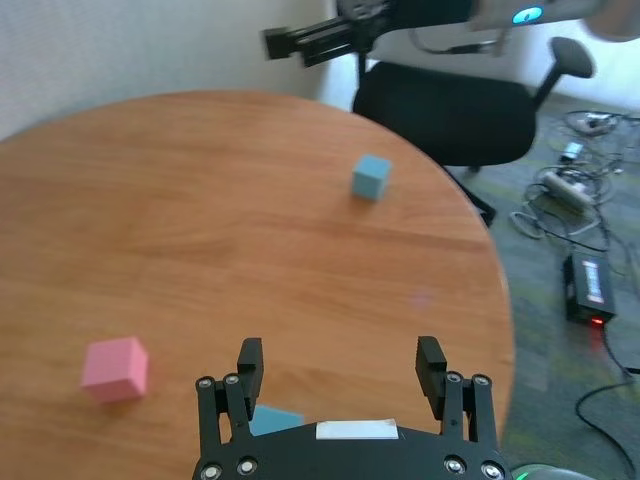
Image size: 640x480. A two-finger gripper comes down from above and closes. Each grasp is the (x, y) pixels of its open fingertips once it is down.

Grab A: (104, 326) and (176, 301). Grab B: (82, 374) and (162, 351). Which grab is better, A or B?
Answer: B

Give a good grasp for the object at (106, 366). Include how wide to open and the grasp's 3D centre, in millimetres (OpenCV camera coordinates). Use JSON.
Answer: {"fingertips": [[103, 435], [149, 326]], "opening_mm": 79, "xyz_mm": [-131, 92, 273]}

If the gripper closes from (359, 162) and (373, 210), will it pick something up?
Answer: Yes

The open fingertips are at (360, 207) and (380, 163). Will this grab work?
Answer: Yes

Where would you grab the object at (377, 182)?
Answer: [[347, 176], [394, 191]]

